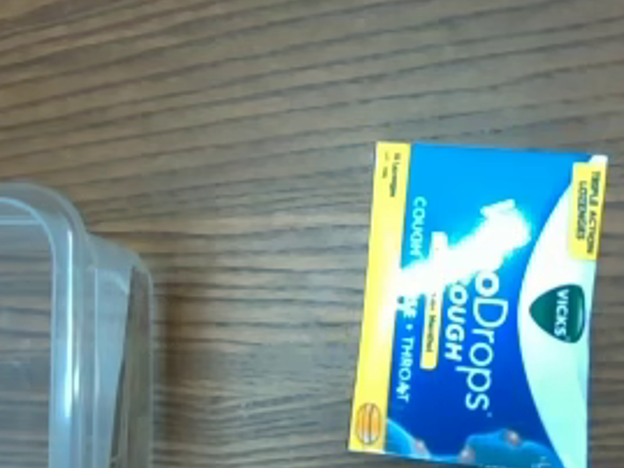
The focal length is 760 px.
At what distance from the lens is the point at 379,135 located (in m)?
0.308

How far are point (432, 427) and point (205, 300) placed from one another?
0.106 meters

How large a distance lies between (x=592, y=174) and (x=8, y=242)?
240 millimetres

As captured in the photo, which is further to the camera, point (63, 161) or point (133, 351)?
point (63, 161)

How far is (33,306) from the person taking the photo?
31.9 cm

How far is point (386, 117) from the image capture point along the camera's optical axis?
1.013 feet

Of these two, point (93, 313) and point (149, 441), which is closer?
point (93, 313)

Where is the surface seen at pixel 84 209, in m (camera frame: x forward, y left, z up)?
(0.322, 0.099, 0.010)

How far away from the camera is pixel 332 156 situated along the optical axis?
0.310 metres

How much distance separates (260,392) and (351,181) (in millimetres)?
93

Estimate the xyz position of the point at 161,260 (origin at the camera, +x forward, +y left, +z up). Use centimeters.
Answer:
(31.5, 6.4, -1.1)

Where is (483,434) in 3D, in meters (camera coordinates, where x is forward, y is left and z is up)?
(0.261, -0.059, -0.069)

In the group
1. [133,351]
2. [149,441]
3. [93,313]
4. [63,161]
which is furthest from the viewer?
[63,161]

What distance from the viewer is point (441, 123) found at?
1.002 feet

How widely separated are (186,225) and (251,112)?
55 mm

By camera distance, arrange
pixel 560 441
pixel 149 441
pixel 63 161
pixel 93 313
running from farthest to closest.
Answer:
pixel 63 161
pixel 149 441
pixel 560 441
pixel 93 313

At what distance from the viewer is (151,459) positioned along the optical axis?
305 mm

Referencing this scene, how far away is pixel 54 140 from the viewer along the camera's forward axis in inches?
12.88

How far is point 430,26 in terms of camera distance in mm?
311

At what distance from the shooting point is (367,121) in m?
0.310

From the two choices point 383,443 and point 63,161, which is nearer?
point 383,443

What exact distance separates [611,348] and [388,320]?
88mm

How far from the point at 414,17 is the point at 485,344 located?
0.138 m
